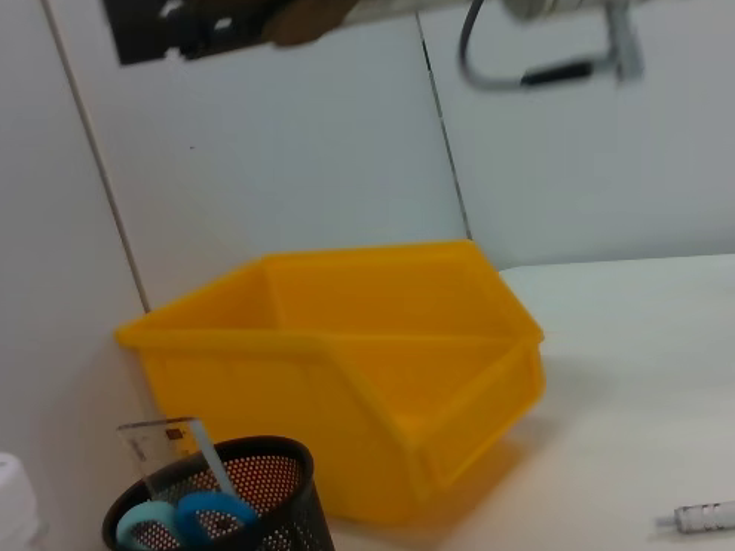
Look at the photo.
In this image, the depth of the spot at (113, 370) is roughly 57 cm.
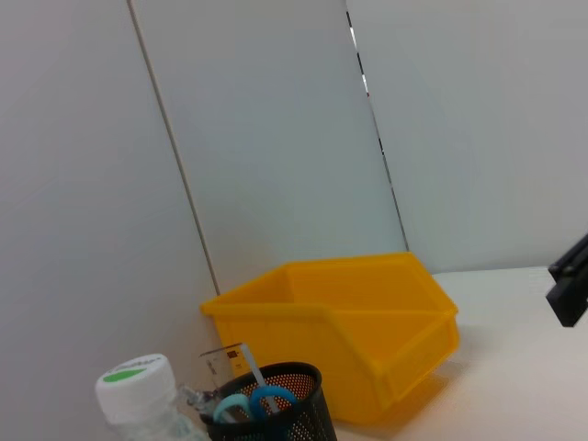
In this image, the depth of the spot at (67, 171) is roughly 51 cm.
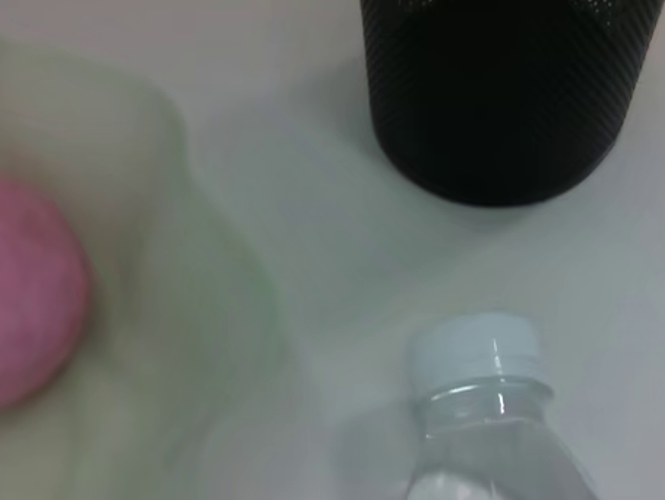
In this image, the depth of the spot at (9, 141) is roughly 26 cm.
